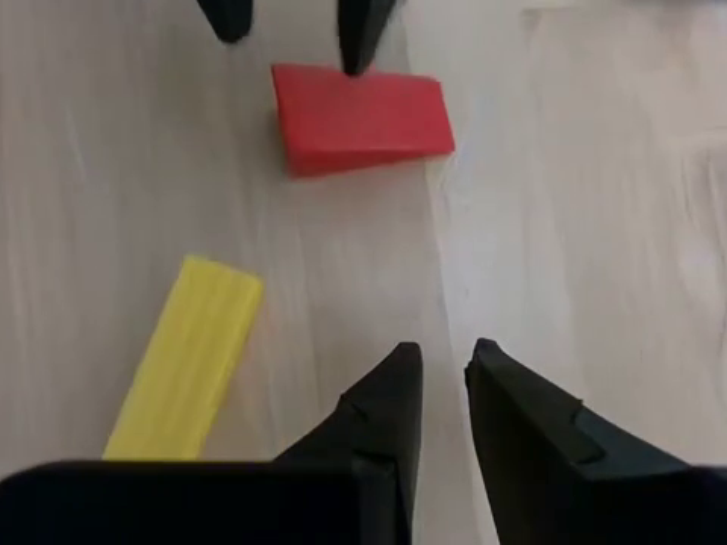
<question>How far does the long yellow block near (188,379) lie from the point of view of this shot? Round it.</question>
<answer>About 15 centimetres.</answer>
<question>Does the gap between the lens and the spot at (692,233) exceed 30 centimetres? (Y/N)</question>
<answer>N</answer>
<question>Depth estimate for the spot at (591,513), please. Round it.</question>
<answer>I'd say 5 centimetres.</answer>
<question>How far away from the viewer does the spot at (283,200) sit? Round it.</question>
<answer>The camera is 17 centimetres from the spot at (283,200).</answer>
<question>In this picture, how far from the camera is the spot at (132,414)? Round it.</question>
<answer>About 15 centimetres.</answer>
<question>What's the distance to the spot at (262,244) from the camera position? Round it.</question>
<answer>Maybe 17 centimetres.</answer>
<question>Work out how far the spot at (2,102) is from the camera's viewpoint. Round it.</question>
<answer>About 17 centimetres.</answer>
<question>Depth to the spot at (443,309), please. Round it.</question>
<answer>I'd say 17 centimetres.</answer>
